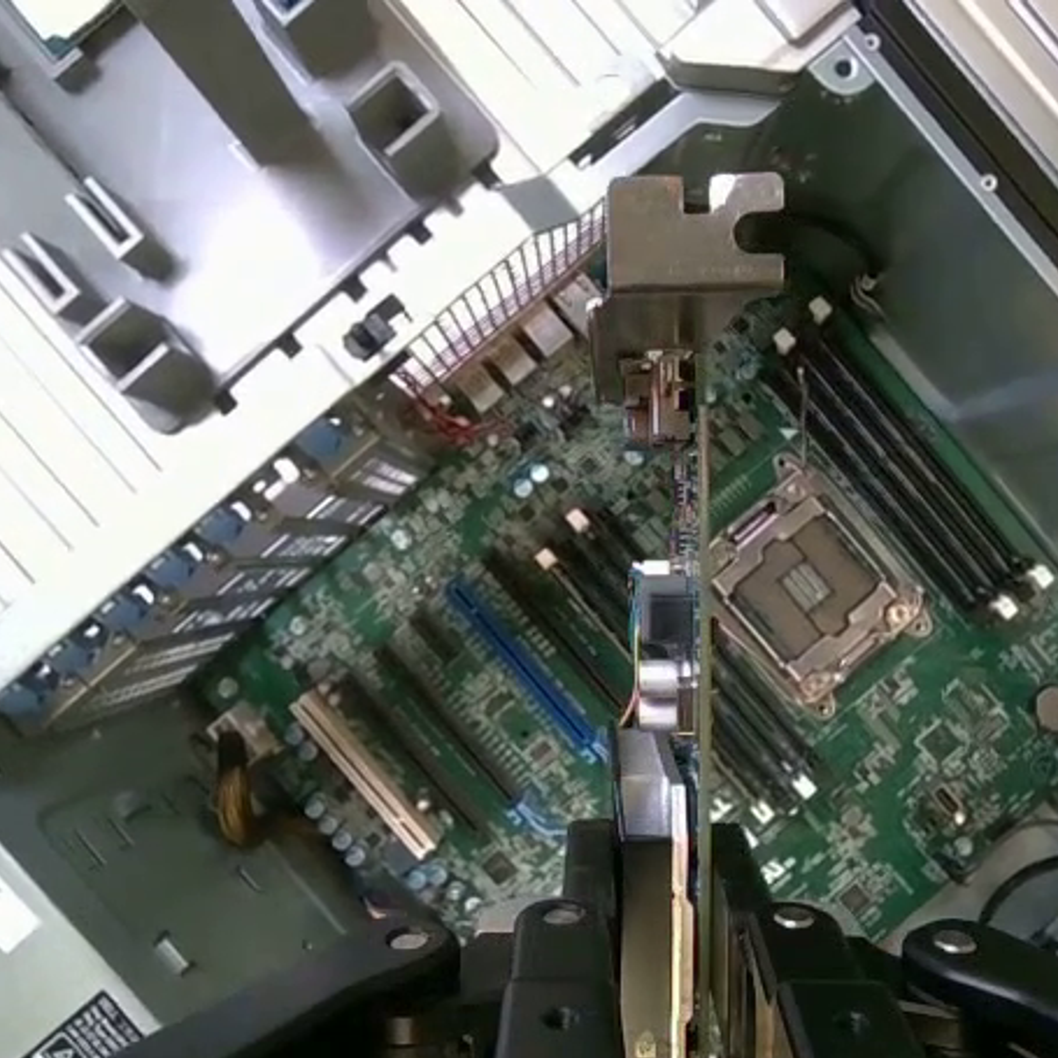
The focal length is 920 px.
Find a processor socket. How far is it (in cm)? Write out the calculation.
Location: (815, 591)
Edges: (747, 517), (870, 654)
Size in pixels = √((870 - 747)² + (654 - 517)²) = 184 px
True size ≈ 8.0 cm
Depth = focal length × true size / size in pixels = 920 × 8.0 / 184 = 40.0 cm
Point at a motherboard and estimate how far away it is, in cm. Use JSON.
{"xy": [908, 698], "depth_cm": 40.2}
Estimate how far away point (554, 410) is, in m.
0.394
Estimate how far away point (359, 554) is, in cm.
39.7
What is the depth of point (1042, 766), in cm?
40.3
